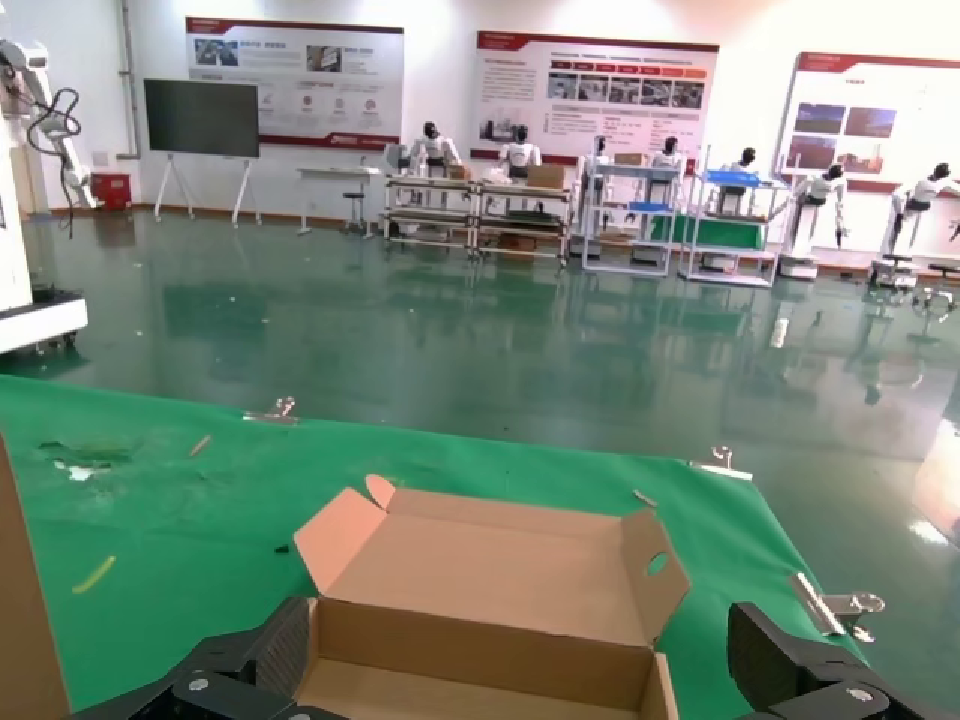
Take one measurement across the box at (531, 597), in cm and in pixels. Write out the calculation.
Physical span ≈ 25.5 cm
Opposite edges: (318, 597), (681, 597)
Apparent span = 681 - 318 = 363 px
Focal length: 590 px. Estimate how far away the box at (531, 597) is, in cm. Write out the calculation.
Distance = focal length * physical span / apparent span = 590 * 25.5 / 363 = 41.4 cm
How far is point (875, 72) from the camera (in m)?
4.58
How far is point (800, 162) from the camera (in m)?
4.80
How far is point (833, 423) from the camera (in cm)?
243.8
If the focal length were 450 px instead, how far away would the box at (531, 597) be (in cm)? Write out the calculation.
Distance = focal length * physical span / apparent span = 450 * 25.5 / 363 = 31.6 cm
